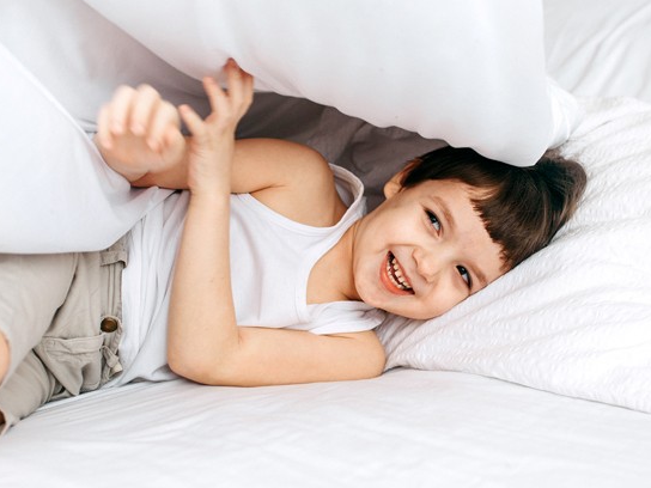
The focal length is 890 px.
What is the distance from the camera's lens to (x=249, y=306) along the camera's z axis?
42.4 inches

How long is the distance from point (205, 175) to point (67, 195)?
6.7 inches

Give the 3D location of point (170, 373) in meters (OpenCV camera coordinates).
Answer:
(-0.18, 0.15, 1.02)

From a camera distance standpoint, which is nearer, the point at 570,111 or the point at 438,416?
the point at 438,416

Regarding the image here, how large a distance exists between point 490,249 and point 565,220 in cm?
11

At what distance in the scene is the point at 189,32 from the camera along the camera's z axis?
78 cm

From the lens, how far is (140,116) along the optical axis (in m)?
0.75

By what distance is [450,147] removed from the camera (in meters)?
1.12

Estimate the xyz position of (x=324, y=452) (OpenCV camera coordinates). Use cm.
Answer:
(0, 17, 72)

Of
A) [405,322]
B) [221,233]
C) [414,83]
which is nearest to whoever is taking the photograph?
[414,83]

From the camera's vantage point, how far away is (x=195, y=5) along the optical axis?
75cm

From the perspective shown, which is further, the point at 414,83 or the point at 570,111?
the point at 570,111

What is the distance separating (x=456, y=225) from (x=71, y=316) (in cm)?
45

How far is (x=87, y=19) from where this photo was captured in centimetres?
84

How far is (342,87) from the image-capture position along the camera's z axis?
0.81m

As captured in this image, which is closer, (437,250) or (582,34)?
(437,250)

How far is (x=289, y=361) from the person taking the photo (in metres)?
1.00

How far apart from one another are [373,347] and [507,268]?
0.62 feet

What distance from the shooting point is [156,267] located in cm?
102

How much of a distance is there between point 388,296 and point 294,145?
22 cm

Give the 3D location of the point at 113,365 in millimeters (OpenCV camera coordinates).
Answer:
(-237, 135, 982)

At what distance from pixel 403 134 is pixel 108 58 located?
498 millimetres

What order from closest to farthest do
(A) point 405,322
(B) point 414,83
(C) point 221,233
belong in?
(B) point 414,83, (C) point 221,233, (A) point 405,322
